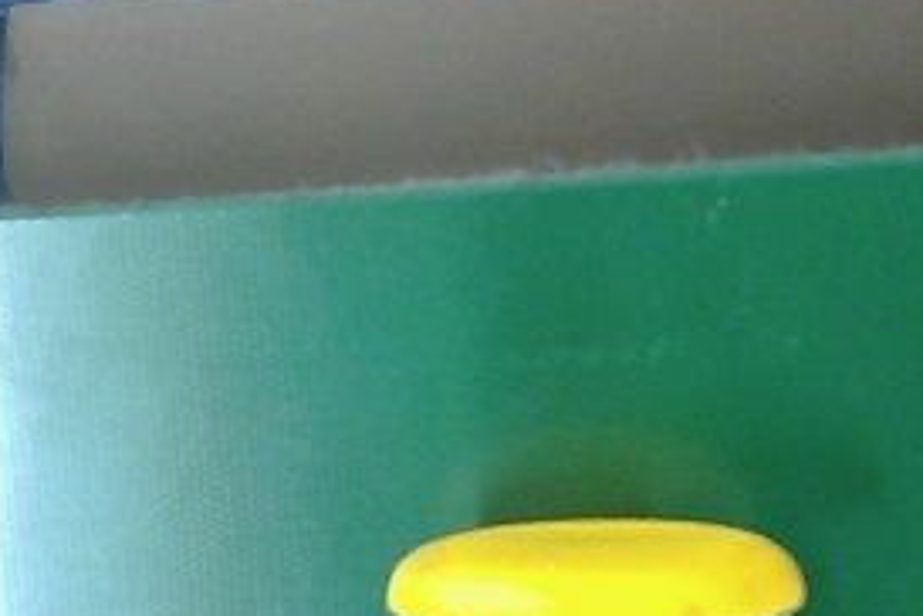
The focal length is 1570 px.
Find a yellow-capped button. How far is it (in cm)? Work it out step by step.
Pixel: (596, 604)
Edge pixels: (393, 609), (792, 609)
Size in pixels = 792 − 393 = 399 px
Actual size ≈ 3.8 cm
Distance = focal length × actual size / size in pixels = 1570 × 3.8 / 399 = 15.0 cm
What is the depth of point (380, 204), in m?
0.17
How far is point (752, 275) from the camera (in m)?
0.17
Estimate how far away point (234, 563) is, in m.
0.17
